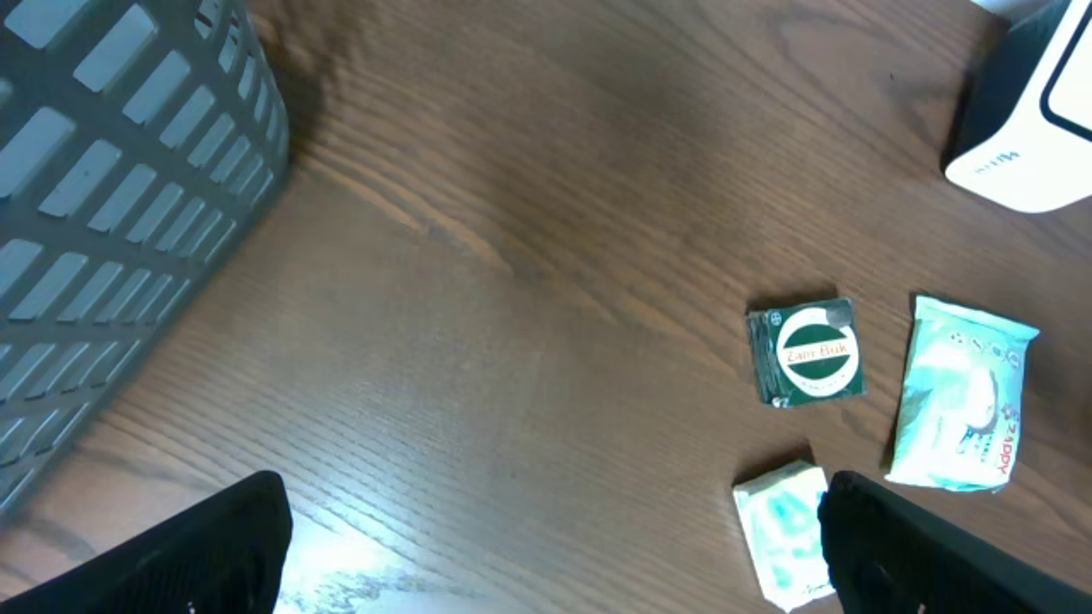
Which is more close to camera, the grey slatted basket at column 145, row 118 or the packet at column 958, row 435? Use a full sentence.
The nearer to the camera, of the grey slatted basket at column 145, row 118 and the packet at column 958, row 435, is the grey slatted basket.
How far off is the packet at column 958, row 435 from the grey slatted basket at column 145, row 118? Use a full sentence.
Measured point to point, the grey slatted basket at column 145, row 118 and the packet at column 958, row 435 are 17.8 inches apart.
